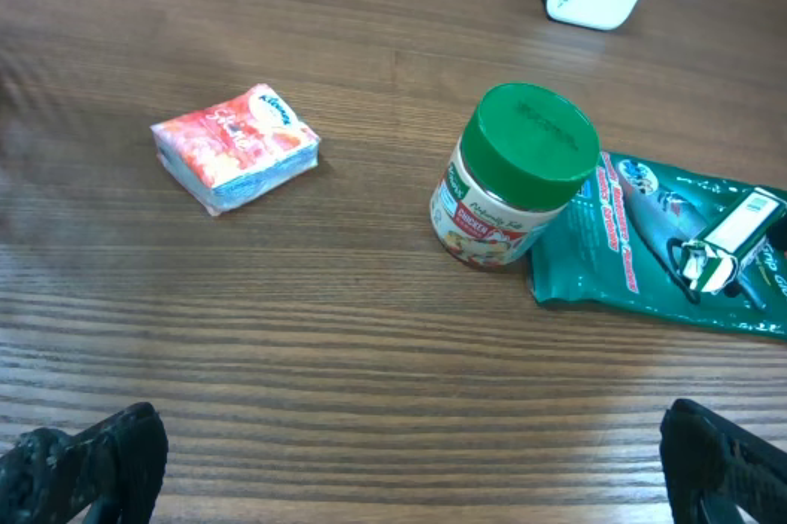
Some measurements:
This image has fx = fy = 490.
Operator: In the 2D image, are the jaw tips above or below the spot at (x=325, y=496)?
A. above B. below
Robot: A. above
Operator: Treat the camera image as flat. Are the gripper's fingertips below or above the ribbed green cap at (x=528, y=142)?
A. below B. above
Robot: A. below
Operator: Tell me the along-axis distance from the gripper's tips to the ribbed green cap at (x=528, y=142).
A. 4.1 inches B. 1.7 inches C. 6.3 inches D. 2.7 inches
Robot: C. 6.3 inches
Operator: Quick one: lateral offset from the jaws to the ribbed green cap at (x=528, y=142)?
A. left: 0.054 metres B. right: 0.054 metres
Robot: B. right: 0.054 metres
